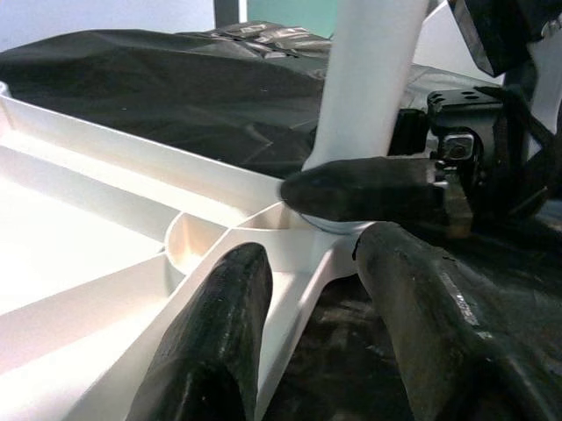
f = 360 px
1. Between the spot at <342, 186> and the spot at <260, 253>, which is nearer the lens?
the spot at <260, 253>
2. Between the spot at <528, 167> and the spot at <422, 13>, which is nearer the lens?
the spot at <422, 13>
3. Between the spot at <42, 87> and the spot at <500, 22>, which is nearer the lens?
the spot at <500, 22>
